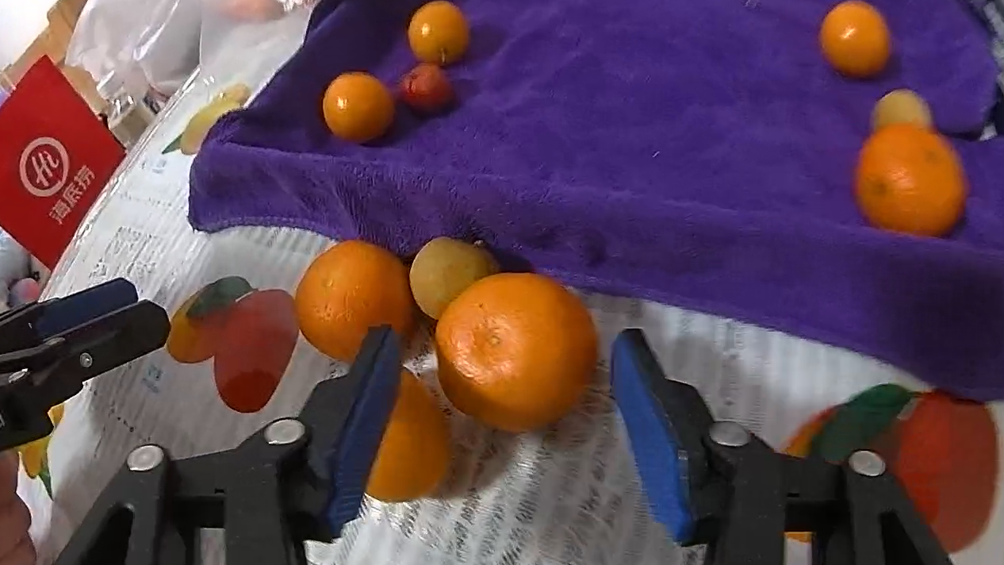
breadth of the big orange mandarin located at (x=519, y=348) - 4.0 cm.
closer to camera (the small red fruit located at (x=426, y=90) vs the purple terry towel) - The purple terry towel.
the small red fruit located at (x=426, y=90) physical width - 2.2 cm.
